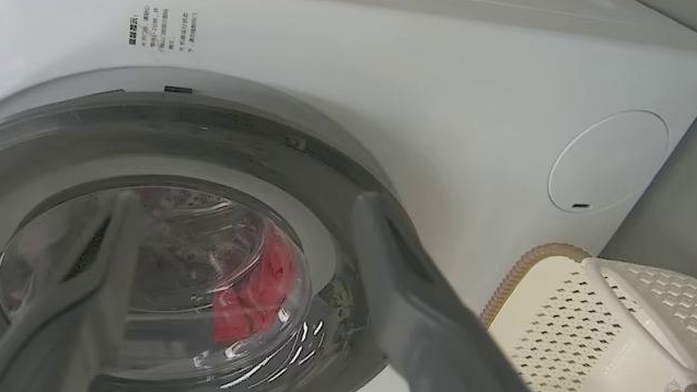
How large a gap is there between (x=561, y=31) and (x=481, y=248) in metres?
0.211

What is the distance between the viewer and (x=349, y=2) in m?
0.352

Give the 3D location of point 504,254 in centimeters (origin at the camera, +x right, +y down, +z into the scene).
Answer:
(14.1, 5.3, 55.2)

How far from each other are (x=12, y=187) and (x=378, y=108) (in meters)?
0.271

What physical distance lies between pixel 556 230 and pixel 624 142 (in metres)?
0.100

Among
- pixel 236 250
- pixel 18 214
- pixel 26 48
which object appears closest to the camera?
pixel 26 48

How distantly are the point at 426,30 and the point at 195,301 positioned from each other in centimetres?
38.2

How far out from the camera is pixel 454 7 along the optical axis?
400 millimetres

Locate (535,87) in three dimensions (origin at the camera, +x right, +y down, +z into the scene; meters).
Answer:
(0.137, -0.082, 0.431)

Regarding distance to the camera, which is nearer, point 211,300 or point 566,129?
point 566,129

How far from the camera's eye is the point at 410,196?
47.6 centimetres

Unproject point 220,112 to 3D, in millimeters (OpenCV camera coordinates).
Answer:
(-80, -51, 329)

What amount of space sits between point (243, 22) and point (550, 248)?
1.038 feet

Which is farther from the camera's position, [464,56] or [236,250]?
[236,250]

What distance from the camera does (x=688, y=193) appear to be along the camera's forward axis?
1.736 feet

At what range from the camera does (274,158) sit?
0.360m

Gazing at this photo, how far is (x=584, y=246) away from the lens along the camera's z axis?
22.48 inches

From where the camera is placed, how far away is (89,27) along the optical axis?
312mm

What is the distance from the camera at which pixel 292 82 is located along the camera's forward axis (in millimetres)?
376

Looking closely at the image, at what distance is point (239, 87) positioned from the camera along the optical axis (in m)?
0.364

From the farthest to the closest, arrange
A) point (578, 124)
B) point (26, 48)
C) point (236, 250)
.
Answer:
point (236, 250) > point (578, 124) > point (26, 48)

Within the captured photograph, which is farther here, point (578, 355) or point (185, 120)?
point (578, 355)

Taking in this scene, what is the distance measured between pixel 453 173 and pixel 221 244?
23.4 cm
